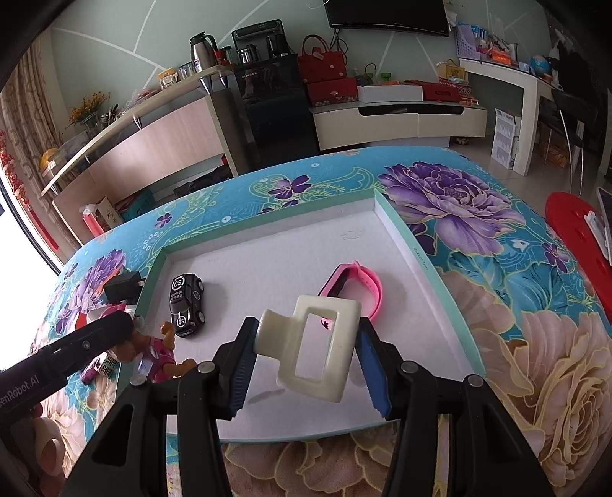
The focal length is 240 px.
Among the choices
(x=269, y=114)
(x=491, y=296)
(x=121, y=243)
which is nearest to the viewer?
(x=491, y=296)

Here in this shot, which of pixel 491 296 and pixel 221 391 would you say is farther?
pixel 491 296

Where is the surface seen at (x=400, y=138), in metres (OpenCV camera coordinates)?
(0.594, -0.775, 1.218)

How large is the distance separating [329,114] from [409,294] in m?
1.231

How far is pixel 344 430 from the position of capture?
11.2 centimetres

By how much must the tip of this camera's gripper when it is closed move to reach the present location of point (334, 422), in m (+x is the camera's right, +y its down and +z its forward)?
(0.019, 0.073, 0.004)

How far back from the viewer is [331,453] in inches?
4.65

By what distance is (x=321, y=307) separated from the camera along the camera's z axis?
0.379 feet

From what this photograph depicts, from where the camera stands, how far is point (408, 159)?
35.0 centimetres

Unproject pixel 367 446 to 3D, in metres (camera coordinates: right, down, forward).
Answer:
(0.041, 0.121, 0.116)

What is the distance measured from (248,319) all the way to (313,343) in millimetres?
82

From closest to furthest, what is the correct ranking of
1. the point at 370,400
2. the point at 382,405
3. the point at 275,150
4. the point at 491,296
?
the point at 382,405, the point at 370,400, the point at 491,296, the point at 275,150

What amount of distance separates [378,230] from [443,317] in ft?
0.411

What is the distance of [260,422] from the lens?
142 millimetres

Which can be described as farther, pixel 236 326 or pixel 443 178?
pixel 443 178

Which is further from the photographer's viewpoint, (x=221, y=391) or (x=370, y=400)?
(x=370, y=400)

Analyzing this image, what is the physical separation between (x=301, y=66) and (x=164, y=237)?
132.7 centimetres

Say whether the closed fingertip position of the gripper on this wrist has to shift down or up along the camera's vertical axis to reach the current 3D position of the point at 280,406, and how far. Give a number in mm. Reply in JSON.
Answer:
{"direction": "down", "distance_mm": 69}

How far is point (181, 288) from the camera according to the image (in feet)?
0.702

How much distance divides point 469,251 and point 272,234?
0.751ft

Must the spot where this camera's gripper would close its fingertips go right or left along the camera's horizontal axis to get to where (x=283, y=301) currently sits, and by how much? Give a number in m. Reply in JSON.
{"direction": "left", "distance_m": 0.021}

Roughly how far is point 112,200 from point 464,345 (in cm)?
208.3

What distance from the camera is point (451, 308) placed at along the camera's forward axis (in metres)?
0.145

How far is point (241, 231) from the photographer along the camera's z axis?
0.917 feet

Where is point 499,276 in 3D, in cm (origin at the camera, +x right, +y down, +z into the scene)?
(19.1, 1.4, 17.1)

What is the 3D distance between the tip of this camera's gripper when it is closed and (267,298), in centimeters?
9.9

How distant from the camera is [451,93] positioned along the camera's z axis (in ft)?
3.490
